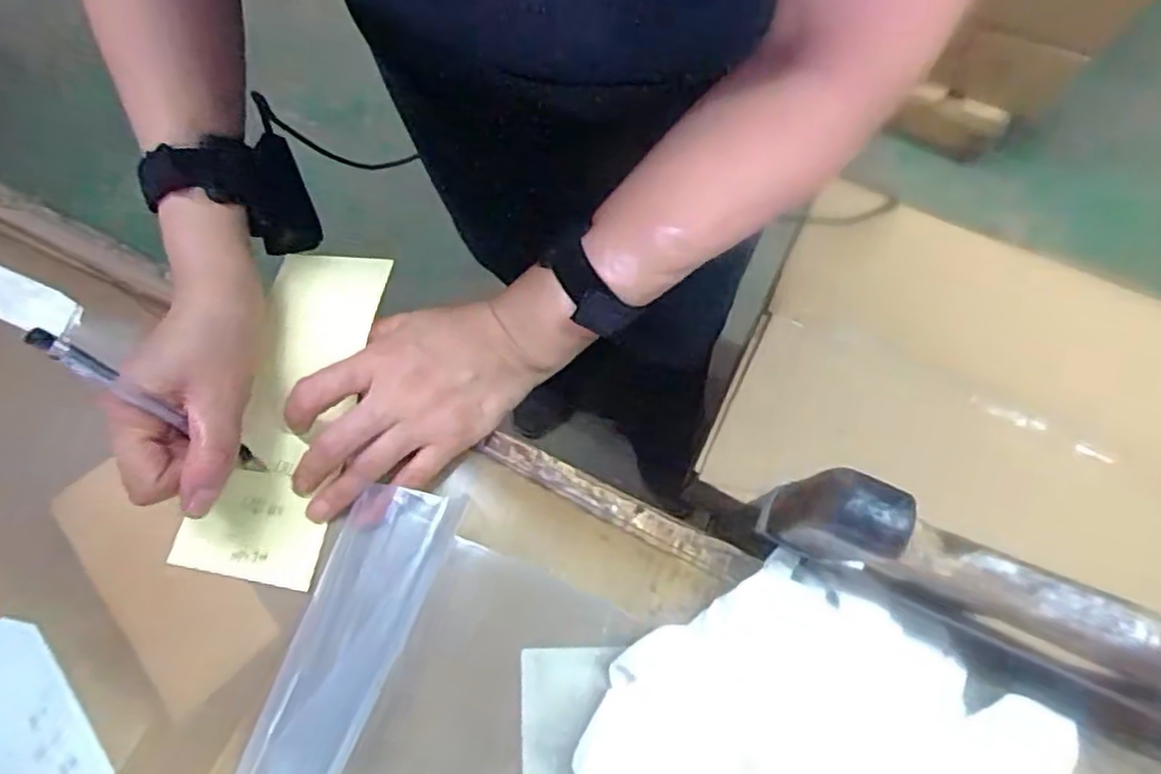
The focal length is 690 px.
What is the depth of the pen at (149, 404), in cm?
33.5
